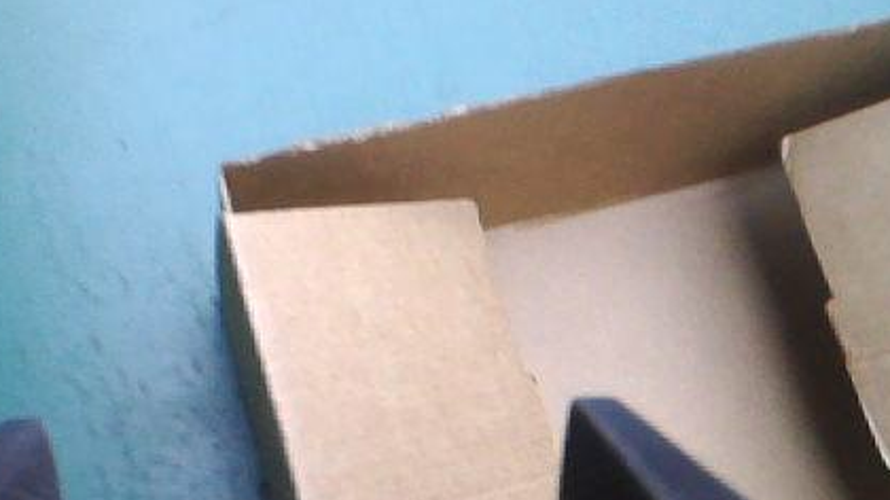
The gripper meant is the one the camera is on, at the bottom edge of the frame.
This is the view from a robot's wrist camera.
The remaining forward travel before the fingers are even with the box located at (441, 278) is 20 centimeters.
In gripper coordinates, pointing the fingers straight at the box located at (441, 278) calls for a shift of 5 centimeters right and 7 centimeters down.
